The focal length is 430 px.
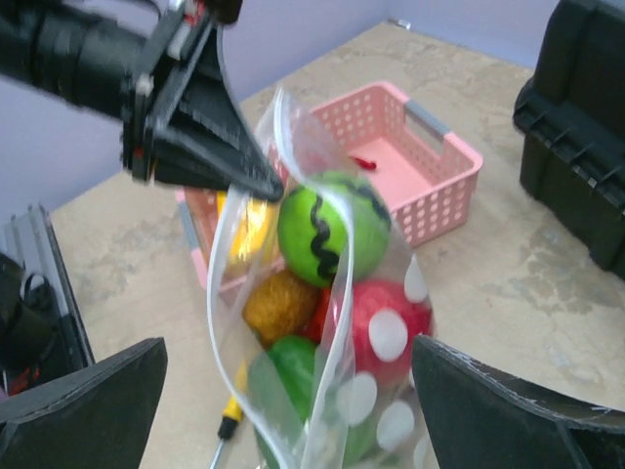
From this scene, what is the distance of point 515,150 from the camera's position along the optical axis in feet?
1.750

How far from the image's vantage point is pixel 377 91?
546 millimetres

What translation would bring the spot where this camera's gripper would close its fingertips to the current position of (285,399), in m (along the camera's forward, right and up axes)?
(0.116, -0.007, -0.064)

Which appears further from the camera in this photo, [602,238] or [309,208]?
[602,238]

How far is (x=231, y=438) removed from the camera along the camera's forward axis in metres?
0.373

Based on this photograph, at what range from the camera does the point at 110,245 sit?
58.4cm

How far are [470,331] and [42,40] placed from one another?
39.3 centimetres

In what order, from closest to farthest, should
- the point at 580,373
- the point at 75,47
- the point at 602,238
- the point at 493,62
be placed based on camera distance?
the point at 75,47
the point at 580,373
the point at 602,238
the point at 493,62

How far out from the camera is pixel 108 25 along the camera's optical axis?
0.781 feet

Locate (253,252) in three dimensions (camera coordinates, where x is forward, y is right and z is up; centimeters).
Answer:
(27.7, -3.9, -1.2)

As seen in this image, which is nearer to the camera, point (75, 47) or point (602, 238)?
point (75, 47)

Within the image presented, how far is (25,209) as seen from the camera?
668mm

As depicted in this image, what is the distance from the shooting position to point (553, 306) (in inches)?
15.55

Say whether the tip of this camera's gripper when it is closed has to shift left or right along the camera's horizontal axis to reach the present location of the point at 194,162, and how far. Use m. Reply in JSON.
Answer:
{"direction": "left", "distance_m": 0.059}

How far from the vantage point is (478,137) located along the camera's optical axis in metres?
0.564

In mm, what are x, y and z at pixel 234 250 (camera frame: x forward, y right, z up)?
(263, -49, -10)

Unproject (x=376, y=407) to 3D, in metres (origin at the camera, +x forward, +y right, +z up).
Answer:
(0.256, 0.038, -0.104)

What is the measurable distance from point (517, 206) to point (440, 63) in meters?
0.334

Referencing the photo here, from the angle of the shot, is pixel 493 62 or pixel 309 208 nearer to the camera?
pixel 309 208

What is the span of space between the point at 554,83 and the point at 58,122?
64.9cm

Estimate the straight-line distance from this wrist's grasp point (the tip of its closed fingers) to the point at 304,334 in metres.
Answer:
0.170

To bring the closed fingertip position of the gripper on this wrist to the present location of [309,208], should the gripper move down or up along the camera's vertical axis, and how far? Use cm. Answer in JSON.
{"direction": "up", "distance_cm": 5.4}

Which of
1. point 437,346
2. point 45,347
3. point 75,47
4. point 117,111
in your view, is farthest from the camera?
point 45,347

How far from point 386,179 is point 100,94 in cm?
37.3

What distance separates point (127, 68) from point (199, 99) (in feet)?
0.148

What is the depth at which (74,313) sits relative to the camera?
50.9 cm

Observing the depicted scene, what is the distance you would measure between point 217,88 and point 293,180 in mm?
76
